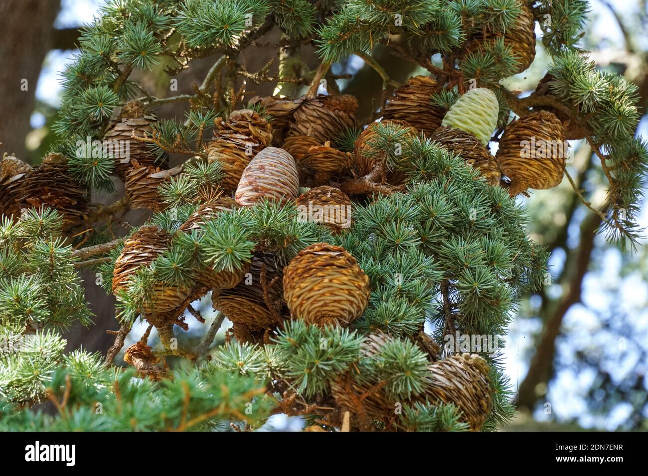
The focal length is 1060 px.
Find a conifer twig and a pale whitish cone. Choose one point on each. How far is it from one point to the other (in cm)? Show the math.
Conifer twig: pixel (210, 335), depth ≈ 97.2 cm
Pale whitish cone: pixel (325, 286), depth ≈ 77.1 cm
Gap in the image plane ≈ 11.9 cm
Depth gap = 97.2 − 77.1 = 20.1 cm
Distance = √(gap in the image plane² + depth gap²) = √(11.9² + 20.1²) = 23.4 cm
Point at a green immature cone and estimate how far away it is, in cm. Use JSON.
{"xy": [475, 114], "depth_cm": 97.1}
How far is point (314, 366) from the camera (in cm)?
72.2
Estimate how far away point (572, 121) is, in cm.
107.4
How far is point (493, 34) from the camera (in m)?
1.031
